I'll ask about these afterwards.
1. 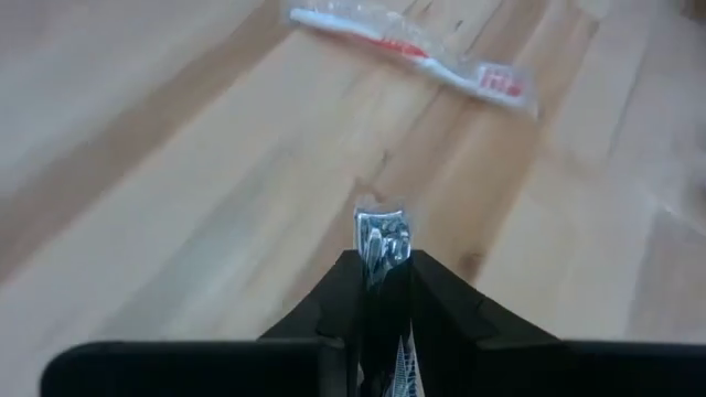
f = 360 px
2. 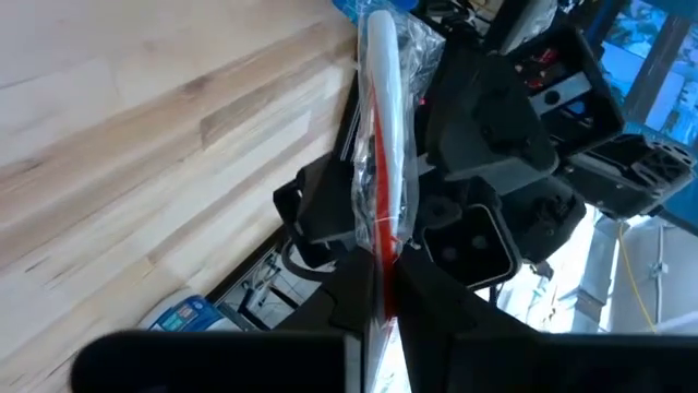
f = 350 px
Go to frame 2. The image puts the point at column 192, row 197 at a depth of 14.9 inches.
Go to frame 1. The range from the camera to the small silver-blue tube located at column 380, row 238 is 3.8 inches.
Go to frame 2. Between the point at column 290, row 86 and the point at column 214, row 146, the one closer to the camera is the point at column 214, row 146.
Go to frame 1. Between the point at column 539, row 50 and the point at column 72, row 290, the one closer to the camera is the point at column 72, row 290.
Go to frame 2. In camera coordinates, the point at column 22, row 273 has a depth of 9.9 inches.
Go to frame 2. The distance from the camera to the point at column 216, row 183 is 15.9 inches.
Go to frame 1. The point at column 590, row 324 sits 7.9 inches from the camera.
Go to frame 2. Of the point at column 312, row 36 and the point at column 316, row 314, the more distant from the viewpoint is the point at column 312, row 36.
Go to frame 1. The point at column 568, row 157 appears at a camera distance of 9.6 inches.
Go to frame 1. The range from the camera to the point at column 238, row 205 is 7.4 inches.
